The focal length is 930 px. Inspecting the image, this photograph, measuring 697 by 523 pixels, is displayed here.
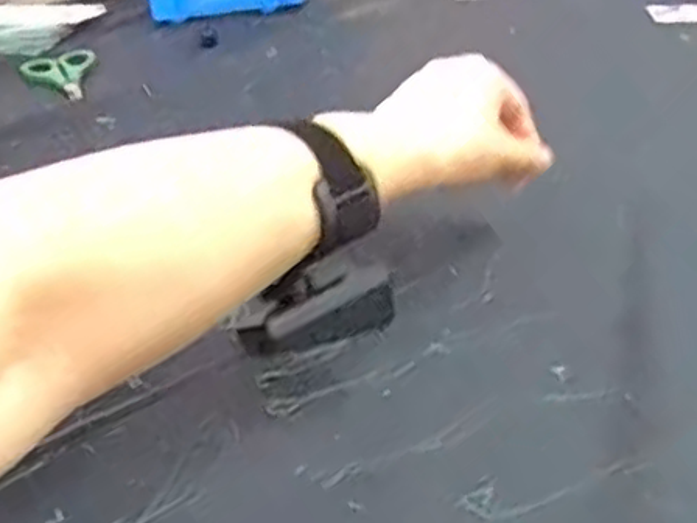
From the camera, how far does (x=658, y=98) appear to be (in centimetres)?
70.5

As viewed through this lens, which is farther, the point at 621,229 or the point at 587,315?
the point at 621,229

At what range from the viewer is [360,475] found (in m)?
0.404

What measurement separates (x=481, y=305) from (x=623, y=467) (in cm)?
12.4

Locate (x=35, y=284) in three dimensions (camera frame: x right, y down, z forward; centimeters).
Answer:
(-9.7, 0.7, 28.6)

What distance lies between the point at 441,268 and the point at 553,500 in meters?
0.173

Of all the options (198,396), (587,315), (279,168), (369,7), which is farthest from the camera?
(369,7)

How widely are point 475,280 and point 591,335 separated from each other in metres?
0.074

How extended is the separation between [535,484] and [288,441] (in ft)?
0.351

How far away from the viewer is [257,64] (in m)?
0.770

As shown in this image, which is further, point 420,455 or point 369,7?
point 369,7

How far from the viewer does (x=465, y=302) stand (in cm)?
49.7

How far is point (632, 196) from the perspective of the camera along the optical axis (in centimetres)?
60.1

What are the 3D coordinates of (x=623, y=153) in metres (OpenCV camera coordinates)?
(0.189, -0.075, 0.647)

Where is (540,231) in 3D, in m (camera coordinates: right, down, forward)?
(0.115, -0.019, 0.564)

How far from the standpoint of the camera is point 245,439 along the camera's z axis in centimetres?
41.1

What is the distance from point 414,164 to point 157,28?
48.7cm

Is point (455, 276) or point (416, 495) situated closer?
point (416, 495)

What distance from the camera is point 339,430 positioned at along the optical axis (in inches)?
16.60

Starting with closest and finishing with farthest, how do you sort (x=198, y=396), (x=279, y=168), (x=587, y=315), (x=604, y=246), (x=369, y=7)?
(x=279, y=168), (x=198, y=396), (x=587, y=315), (x=604, y=246), (x=369, y=7)

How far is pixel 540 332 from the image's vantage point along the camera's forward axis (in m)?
0.476

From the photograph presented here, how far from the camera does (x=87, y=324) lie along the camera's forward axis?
30.5 centimetres

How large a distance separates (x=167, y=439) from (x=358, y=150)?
6.00 inches
